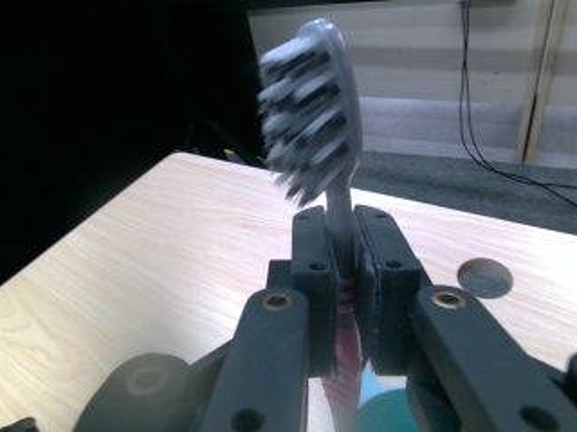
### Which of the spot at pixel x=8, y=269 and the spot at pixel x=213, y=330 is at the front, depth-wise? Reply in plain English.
The spot at pixel x=213, y=330 is nearer the lens.

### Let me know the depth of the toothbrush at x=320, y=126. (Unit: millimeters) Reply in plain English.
I'd say 76 mm.

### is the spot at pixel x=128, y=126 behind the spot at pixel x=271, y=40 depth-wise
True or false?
false

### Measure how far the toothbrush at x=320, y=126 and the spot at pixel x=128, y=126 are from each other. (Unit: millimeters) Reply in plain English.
The distance is about 1255 mm.

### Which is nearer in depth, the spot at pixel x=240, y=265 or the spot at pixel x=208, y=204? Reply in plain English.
The spot at pixel x=240, y=265 is the nearer one.

